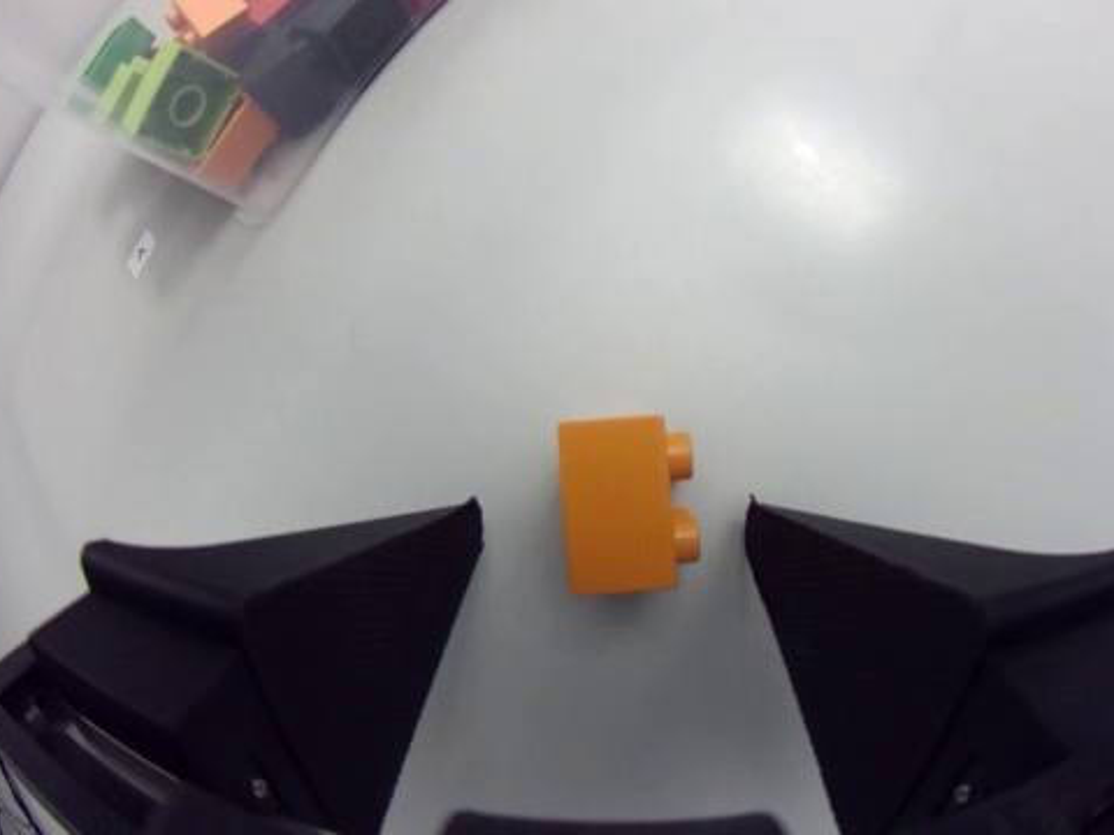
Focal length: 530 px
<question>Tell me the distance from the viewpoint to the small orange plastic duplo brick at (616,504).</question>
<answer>Roughly 0.091 meters from the viewpoint.</answer>
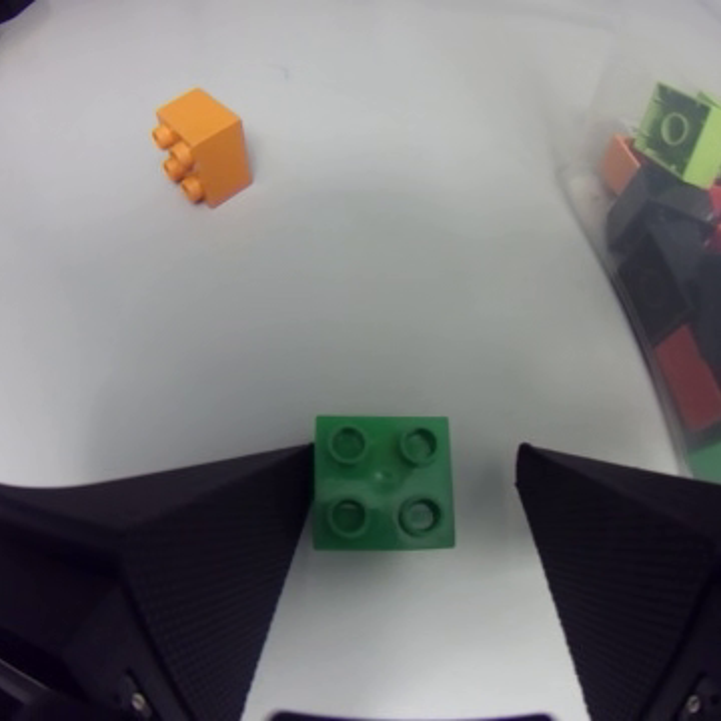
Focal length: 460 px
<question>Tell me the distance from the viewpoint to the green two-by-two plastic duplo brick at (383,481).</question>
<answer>Roughly 0.099 meters from the viewpoint.</answer>
